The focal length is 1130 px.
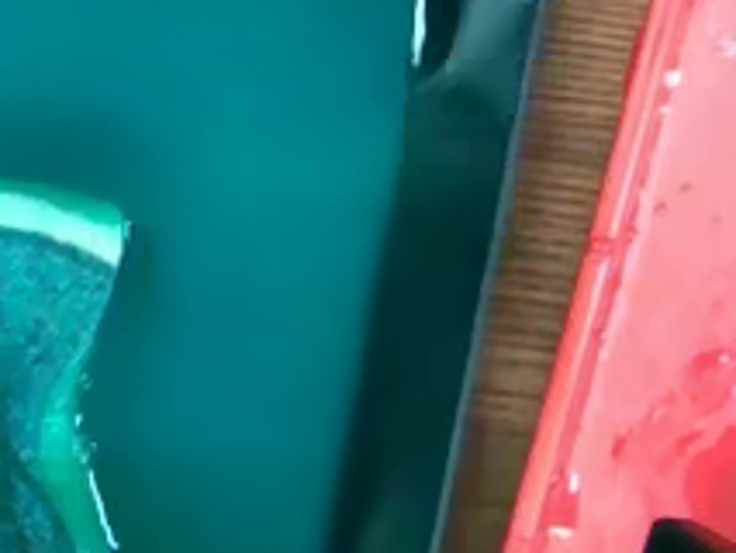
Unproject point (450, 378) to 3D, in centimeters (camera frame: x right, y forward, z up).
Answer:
(1.2, 19.2, -1.6)

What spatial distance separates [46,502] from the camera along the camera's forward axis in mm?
190

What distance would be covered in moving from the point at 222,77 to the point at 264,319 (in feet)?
0.152

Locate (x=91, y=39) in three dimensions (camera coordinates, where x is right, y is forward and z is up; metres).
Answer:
(-0.050, 0.199, 0.043)

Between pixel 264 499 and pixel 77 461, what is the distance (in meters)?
0.038

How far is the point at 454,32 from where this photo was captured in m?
0.206

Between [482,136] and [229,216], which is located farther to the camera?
[229,216]

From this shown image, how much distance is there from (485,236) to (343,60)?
48 mm

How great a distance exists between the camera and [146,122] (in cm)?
20.4

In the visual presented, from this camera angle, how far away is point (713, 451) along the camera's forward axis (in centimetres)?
24.0

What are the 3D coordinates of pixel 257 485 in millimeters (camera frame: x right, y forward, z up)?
(-22, 221, -40)

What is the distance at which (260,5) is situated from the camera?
0.206m

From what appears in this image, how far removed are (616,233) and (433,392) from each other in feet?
0.146

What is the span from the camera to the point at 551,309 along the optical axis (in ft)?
0.756

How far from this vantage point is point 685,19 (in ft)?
0.726

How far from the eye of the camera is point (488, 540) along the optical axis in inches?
9.26

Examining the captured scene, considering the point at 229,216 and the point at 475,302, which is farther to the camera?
the point at 229,216

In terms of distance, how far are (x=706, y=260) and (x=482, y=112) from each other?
0.214 ft

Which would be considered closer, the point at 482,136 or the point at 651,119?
the point at 482,136

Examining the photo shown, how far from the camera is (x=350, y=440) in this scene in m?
0.223
